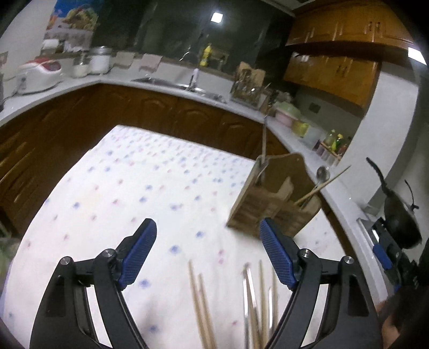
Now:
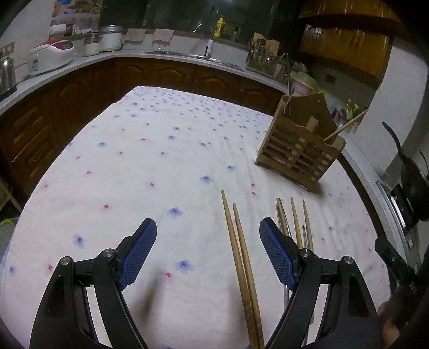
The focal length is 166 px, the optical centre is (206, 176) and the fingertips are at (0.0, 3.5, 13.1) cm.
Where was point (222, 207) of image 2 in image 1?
[188, 277]
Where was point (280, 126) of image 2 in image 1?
[251, 196]
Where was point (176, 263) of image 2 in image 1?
[146, 326]
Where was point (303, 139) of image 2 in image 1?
[275, 206]
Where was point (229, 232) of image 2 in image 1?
[194, 301]
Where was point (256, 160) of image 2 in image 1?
[227, 223]
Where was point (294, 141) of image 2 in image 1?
[266, 208]
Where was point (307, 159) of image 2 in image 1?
[279, 223]
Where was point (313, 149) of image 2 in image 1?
[286, 214]
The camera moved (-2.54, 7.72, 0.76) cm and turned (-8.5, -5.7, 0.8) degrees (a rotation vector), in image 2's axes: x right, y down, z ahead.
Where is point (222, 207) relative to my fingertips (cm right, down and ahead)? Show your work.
In image 1: (188, 277)
Lens distortion: too large to triangulate
Estimated depth ≈ 23.3 cm
Right of the camera = (x − centre x) × depth ÷ focal length = (222 − 206) × 23.3 ÷ 166 = 2.2 cm
Down from the camera = (y − centre y) × depth ÷ focal length = (207 − 176) × 23.3 ÷ 166 = 4.4 cm
From the fingertips = (right, down, depth) − fingertips = (2.2, 4.4, 23.3) − (0.0, 3.5, 13.1) = (2.2, 0.9, 10.2) cm
If I closed now, would that point be between the fingertips? no
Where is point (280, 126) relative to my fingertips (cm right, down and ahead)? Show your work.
In image 1: (251, 196)
Lens distortion: too large to triangulate
Estimated depth ≈ 26.2 cm
Right of the camera ≈ 12.9 cm
Down from the camera ≈ -8.8 cm
From the fingertips = (right, down, depth) − fingertips = (12.9, -8.8, 26.2) − (0.0, 3.5, 13.1) = (12.9, -12.3, 13.1) cm
If I closed now, would that point be between the fingertips? no
